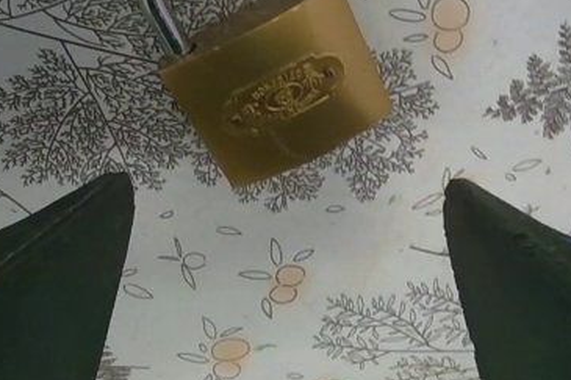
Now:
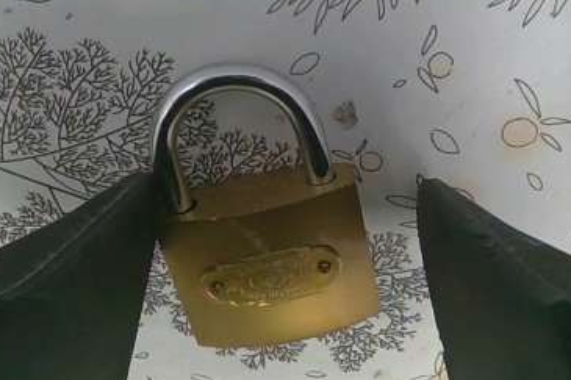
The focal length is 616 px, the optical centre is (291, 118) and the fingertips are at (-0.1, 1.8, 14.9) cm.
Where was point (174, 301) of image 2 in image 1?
[195, 149]
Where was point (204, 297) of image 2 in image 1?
[225, 133]
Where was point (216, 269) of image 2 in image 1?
[232, 97]
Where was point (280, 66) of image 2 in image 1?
out of view
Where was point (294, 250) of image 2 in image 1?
[299, 62]
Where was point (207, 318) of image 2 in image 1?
[230, 155]
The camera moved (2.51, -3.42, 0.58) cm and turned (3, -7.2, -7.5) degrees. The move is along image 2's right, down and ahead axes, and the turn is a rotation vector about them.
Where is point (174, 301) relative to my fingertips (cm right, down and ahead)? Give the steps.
Same point in image 1: (195, 149)
Lens distortion: small
Without the rotation = (195, 149) rotated by (-3, 7.2, 7.5) degrees = (267, 173)
Shift in y = 173 − 301 = -128 px
Pixels from centre = 173 − 118 = 55 px
Depth = (focal length × move down − pixels from centre × move ahead) / shift = (616 × (-3.42) − 55 × 0.58) / (-128) = (-2106.72 − 31.9) / (-128) = -2138.62 / (-128) = 16.7 cm
Right of the camera = (x − centre x) × depth / focal length = (174 − 291) × 16.7 / 616 = -3.2 cm
Down from the camera = (y − centre y) × depth / focal length = (301 − 118) × 16.7 / 616 = 5.0 cm
Offset = (right, down, depth) − fingertips = (-3.2, 5.0, 16.7) − (-0.1, 1.8, 14.9) = (-3.1, 3.2, 1.8) cm
Would closing now pinch that exact spot? no
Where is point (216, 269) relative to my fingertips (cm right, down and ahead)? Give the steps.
Same point in image 1: (232, 97)
Lens distortion: small
Without the rotation = (232, 97) rotated by (-3, 7.2, 7.5) degrees = (311, 127)
Shift in y = 127 − 269 = -142 px
Pixels from centre = 127 − 118 = 9 px
Depth = (focal length × move down − pixels from centre × move ahead) / shift = (616 × (-3.42) − 9 × 0.58) / (-142) = (-2106.72 − 5.22) / (-142) = -2111.94 / (-142) = 14.9 cm
Right of the camera = (x − centre x) × depth / focal length = (216 − 291) × 14.9 / 616 = -1.8 cm
Down from the camera = (y − centre y) × depth / focal length = (269 − 118) × 14.9 / 616 = 3.7 cm
Offset = (right, down, depth) − fingertips = (-1.8, 3.7, 14.9) − (-0.1, 1.8, 14.9) = (-1.7, 1.9, 0.0) cm
Would closing now pinch that exact spot? maybe
